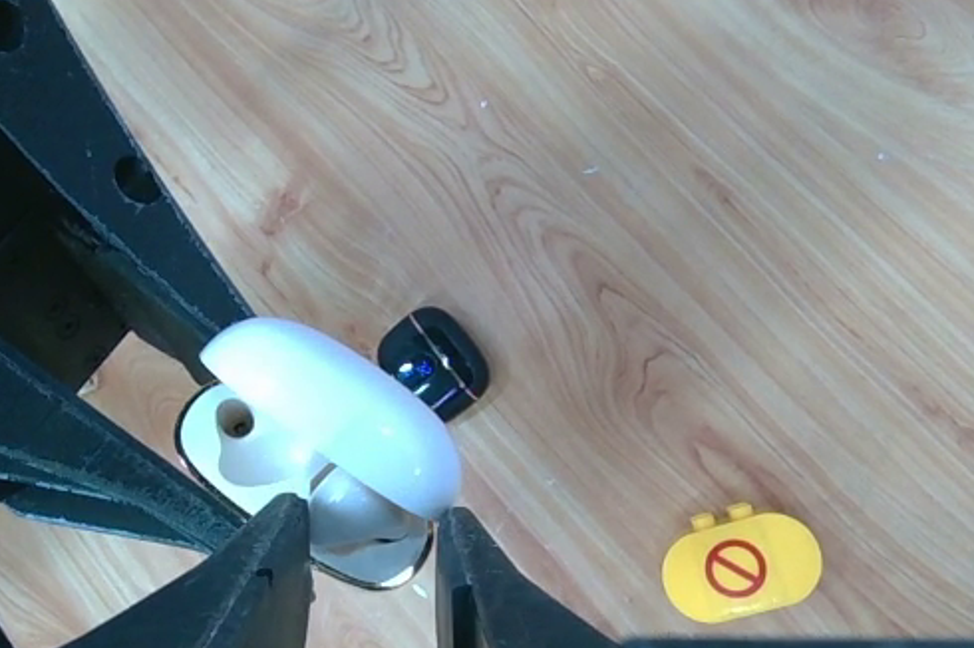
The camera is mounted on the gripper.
**Question:** Check the distance from my fingertips to the charging case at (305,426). Tell me briefly.
**Answer:** Looks like 1.9 cm.

